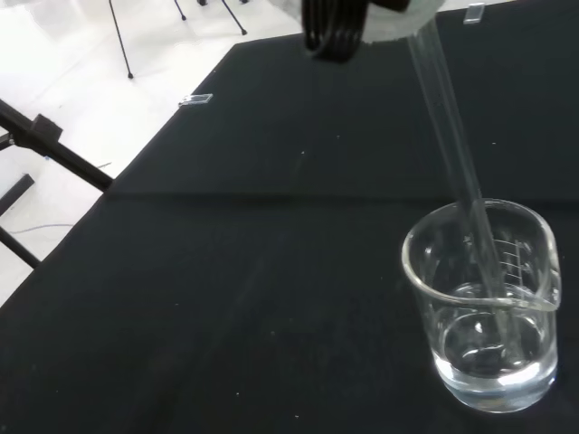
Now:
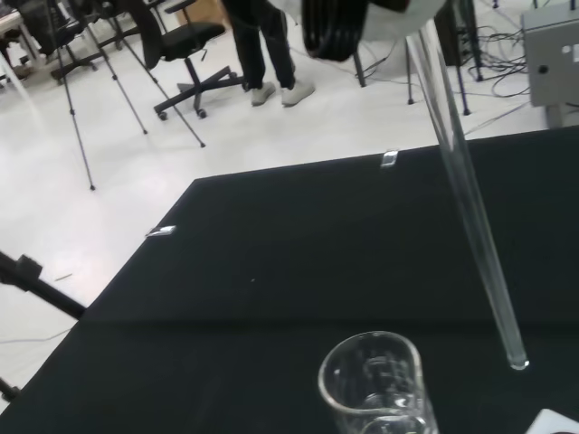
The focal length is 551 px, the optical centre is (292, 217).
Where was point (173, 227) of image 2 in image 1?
[209, 95]
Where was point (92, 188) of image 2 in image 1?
[130, 76]
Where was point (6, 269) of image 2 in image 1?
[20, 129]
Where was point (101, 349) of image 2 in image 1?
[128, 223]
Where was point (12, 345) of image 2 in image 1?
[53, 231]
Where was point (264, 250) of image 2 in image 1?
[318, 119]
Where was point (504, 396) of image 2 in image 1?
out of view
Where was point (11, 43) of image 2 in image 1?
out of view
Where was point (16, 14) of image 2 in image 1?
out of view
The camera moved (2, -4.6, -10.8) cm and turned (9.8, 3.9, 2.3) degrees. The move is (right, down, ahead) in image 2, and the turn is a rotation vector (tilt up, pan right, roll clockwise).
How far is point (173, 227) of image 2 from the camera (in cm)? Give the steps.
In image 1: (209, 95)
Lens distortion: small
With the camera's turn undone = (209, 95) rotated by (-9.8, -3.9, -2.3) degrees = (169, 194)
Shift in y = 194 − 227 = -33 px
Pixels from centre = 194 − 217 = -23 px
Depth = (focal length × move down − pixels from centre × move ahead) ÷ shift = (551 × (-4.6) − (-23) × (-10.8)) ÷ (-33) = (-2534.6 − 248.4) ÷ (-33) = -2783 ÷ (-33) = 84.3 cm
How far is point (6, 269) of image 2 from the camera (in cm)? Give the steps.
In image 1: (20, 129)
Lens distortion: small
With the camera's turn undone = (20, 129) rotated by (-9.8, -3.9, -2.3) degrees = (-27, 235)
Shift in y = 235 − 269 = -34 px
Pixels from centre = 235 − 217 = 18 px
Depth = (focal length × move down − pixels from centre × move ahead) ÷ shift = (551 × (-4.6) − 18 × (-10.8)) ÷ (-34) = (-2534.6 − (-194.4)) ÷ (-34) = -2340.2 ÷ (-34) = 68.8 cm
